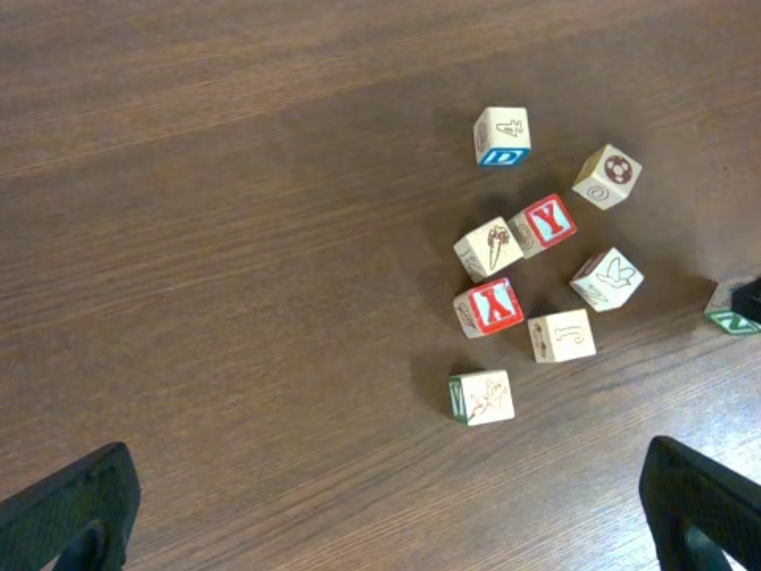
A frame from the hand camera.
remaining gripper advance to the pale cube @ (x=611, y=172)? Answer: about 29.2 centimeters
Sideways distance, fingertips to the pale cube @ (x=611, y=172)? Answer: 15.4 centimeters to the right
